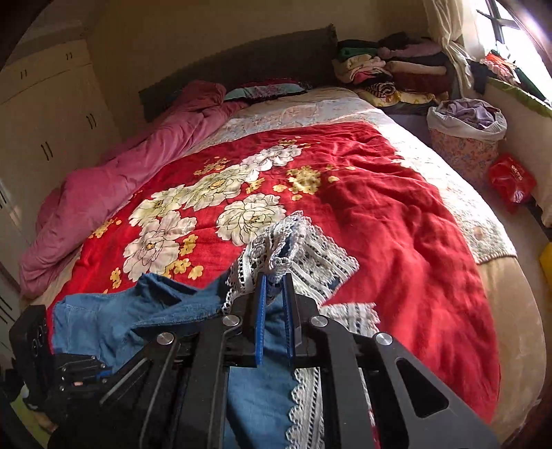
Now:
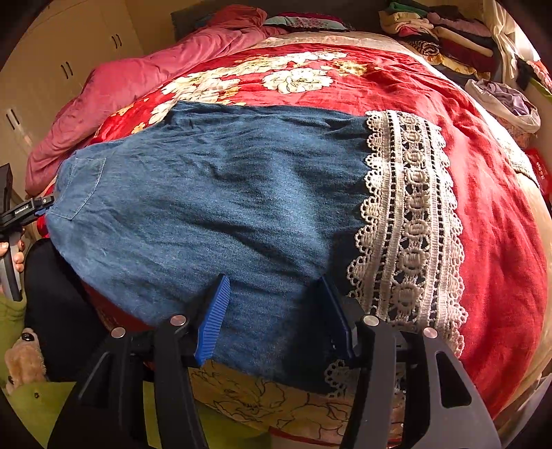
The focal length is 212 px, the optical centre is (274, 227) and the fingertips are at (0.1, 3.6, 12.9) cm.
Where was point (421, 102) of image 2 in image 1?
[376, 240]
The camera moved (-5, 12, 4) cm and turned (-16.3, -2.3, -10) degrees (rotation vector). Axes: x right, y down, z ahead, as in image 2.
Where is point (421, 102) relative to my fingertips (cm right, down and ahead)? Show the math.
In image 1: (376, 240)
Lens distortion: too large to triangulate
Depth ≈ 17.2 cm
Right of the camera ≈ 17.5 cm
Down from the camera ≈ -14.7 cm
Offset = (right, down, depth) - fingertips = (17.5, -14.7, 17.2) - (0.1, 3.6, 12.9) = (17.4, -18.3, 4.3) cm
Would the fingertips close on that exact spot? no
